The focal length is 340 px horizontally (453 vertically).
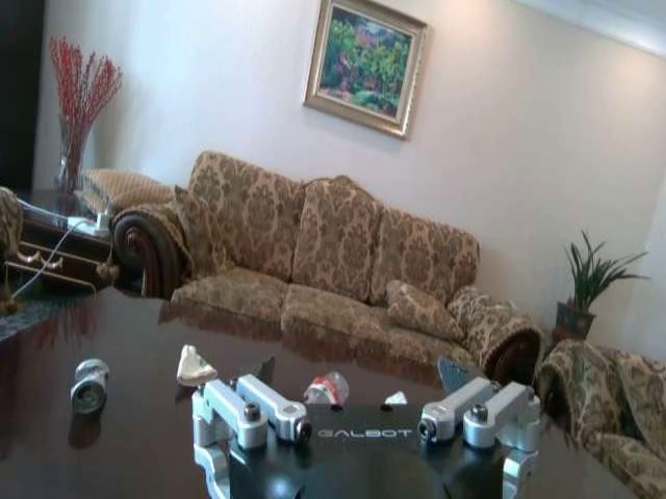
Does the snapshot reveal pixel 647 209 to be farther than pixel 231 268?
Yes

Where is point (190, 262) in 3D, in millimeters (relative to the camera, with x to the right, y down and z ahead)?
(-762, 32, 1757)

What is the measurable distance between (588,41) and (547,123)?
1.846 feet

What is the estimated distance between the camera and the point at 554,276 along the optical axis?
2807 mm

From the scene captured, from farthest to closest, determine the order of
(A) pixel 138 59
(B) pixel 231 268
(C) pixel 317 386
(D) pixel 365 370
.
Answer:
(A) pixel 138 59
(B) pixel 231 268
(D) pixel 365 370
(C) pixel 317 386

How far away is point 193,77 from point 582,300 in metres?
3.19

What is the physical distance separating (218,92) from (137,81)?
22.14 inches

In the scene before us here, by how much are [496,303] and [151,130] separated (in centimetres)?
251.7

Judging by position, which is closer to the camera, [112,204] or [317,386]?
[317,386]

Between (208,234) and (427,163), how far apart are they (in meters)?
1.67

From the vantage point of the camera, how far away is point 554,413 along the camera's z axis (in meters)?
1.73

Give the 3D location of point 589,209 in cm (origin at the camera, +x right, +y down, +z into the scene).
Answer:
(209.1, -27.8, 278.7)

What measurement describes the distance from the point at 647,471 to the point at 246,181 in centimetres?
225.6

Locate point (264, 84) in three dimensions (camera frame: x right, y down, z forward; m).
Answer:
(-0.533, -0.938, 2.487)

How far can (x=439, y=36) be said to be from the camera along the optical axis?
2562mm

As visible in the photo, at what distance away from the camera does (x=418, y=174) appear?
8.673 feet

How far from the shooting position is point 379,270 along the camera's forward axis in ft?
7.71

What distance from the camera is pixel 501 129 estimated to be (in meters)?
2.67

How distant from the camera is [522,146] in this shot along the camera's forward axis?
8.836ft

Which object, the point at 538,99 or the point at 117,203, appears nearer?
the point at 117,203

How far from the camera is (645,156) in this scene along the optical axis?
278.7 cm

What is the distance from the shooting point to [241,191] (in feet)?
7.37

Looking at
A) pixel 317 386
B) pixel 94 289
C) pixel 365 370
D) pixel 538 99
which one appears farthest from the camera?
pixel 538 99
